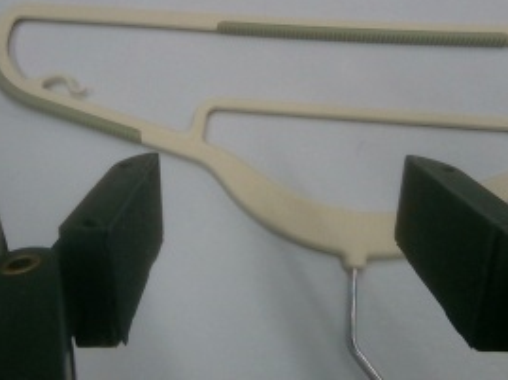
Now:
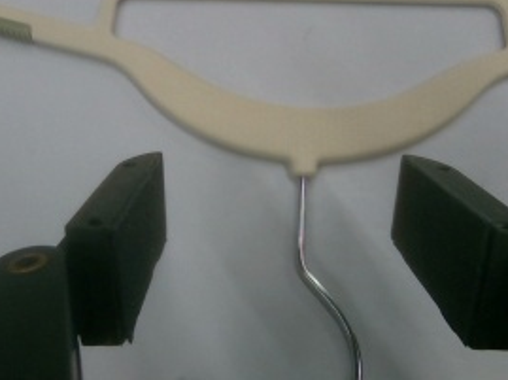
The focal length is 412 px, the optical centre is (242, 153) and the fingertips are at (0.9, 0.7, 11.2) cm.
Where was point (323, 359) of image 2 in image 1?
out of view
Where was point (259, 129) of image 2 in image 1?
[320, 226]
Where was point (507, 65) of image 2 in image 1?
out of view
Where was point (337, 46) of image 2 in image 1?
[384, 159]
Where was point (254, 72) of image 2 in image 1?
[315, 178]
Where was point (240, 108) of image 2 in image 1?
[305, 208]
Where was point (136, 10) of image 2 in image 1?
[222, 121]
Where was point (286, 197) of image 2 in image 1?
[340, 285]
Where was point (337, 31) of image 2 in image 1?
[384, 146]
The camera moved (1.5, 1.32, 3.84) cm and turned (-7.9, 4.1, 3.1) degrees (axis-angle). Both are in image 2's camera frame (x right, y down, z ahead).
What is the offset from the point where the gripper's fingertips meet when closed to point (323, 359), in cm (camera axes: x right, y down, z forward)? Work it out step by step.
Same point in image 1: out of view, so can't triangulate
Depth by eye ≈ 11.6 cm
Right of the camera = (x - centre x) × depth / focal length = (323 - 242) × 11.6 / 412 = 2.3 cm
Down from the camera = (y - centre y) × depth / focal length = (359 - 153) × 11.6 / 412 = 5.8 cm
Offset = (right, down, depth) - fingertips = (2.3, 5.8, 11.6) - (0.9, 0.7, 11.2) = (1.4, 5.1, 0.4) cm
Would closing now pinch that exact spot? no
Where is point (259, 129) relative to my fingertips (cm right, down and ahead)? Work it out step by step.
Same point in image 1: (320, 226)
Lens distortion: small
With the camera's turn undone = (320, 226) rotated by (7.9, -4.1, -3.1) degrees = (291, 165)
Parallax in y = 165 - 129 = 36 px
Pixels from centre = 165 - 153 = 12 px
Depth = (focal length × move down - pixels from centre × move ahead) / parallax = (412 × 1.32 - 12 × 3.84) / 36 = (543.84 - 46.08) / 36 = 497.76 / 36 = 13.8 cm
Right of the camera = (x - centre x) × depth / focal length = (259 - 242) × 13.8 / 412 = 0.6 cm
Down from the camera = (y - centre y) × depth / focal length = (129 - 153) × 13.8 / 412 = -0.8 cm
Offset = (right, down, depth) - fingertips = (0.6, -0.8, 13.8) - (0.9, 0.7, 11.2) = (-0.3, -1.5, 2.6) cm
Would closing now pinch that exact spot? no
